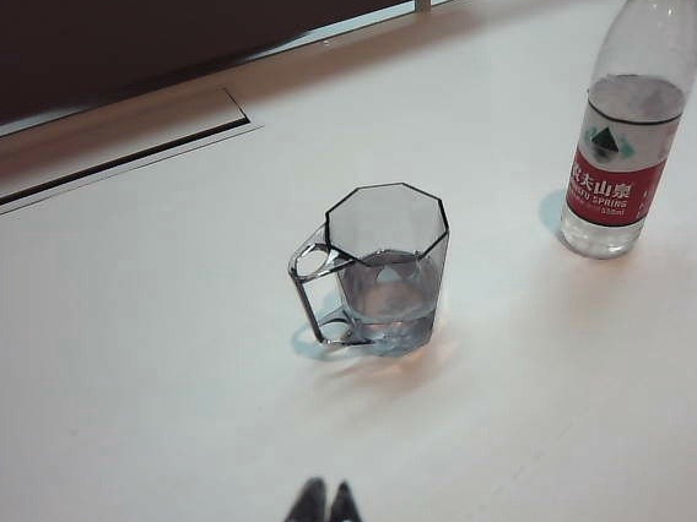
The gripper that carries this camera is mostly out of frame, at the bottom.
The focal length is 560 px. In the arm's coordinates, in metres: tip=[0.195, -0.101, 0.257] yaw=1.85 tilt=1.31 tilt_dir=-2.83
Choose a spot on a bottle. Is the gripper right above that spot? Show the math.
Bottle: pixel (649, 53)
Going straight down, the gripper lands: below the picture
Offset right in the picture ≈ 0.162 m
Offset up in the picture ≈ 0.305 m
Picture right, in the arm's axes = (cos(yaw), sin(yaw)) = (cos(1.85), sin(1.85)) = (-0.276, 0.961)
Picture up, in the arm's axes = (-sin(yaw), cos(yaw)) = (-0.961, -0.276)
Move = offset right × picture right + offset up × picture up = 0.162 × (-0.276, 0.961) + 0.305 × (-0.961, -0.276) = (-0.338, 0.072) m
Target = tip + move = (0.195, -0.101) + (-0.338, 0.072) = (-0.143, -0.029) m
Length of the move = √((-0.338)² + 0.072²) = 0.346 m
Lined up (within 0.02 m)? 0.346 ≥ 0.02, so no
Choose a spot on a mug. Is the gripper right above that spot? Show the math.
Mug: pixel (382, 237)
Going straight down, the gripper lands: below the picture
Offset right in the picture ≈ -0.012 m
Offset up in the picture ≈ 0.270 m
Picture right, in the arm's axes = (cos(yaw), sin(yaw)) = (cos(1.85), sin(1.85)) = (-0.276, 0.961)
Picture up, in the arm's axes = (-sin(yaw), cos(yaw)) = (-0.961, -0.276)
Move = offset right × picture right + offset up × picture up = -0.012 × (-0.276, 0.961) + 0.270 × (-0.961, -0.276) = (-0.256, -0.086) m
Target = tip + move = (0.195, -0.101) + (-0.256, -0.086) = (-0.061, -0.187) m
Length of the move = √((-0.256)² + (-0.086)²) = 0.270 m
Lined up (within 0.02 m)? 0.270 ≥ 0.02, so no
